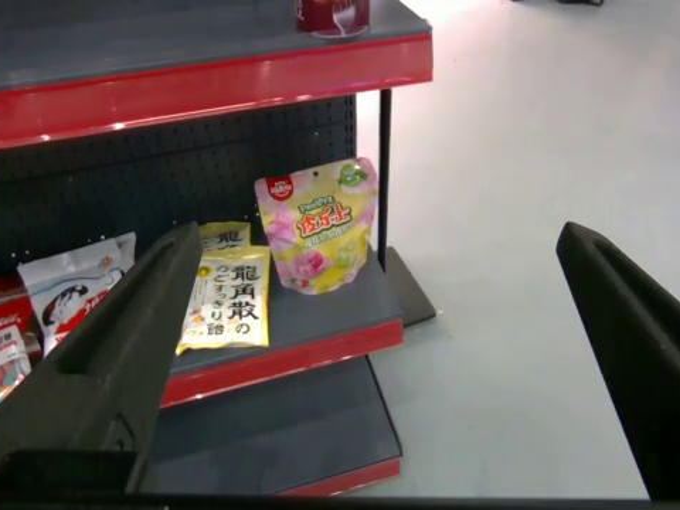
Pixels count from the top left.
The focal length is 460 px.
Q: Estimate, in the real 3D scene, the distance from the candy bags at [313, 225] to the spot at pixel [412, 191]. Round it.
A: About 124 cm
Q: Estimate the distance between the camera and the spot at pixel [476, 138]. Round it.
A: About 210 cm
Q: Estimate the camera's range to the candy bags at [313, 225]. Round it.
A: About 68 cm
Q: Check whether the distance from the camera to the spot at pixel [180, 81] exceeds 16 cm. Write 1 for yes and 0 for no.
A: 1
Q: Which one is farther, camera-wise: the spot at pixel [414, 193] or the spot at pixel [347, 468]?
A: The spot at pixel [414, 193]
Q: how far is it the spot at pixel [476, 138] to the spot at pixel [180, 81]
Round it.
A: About 193 cm
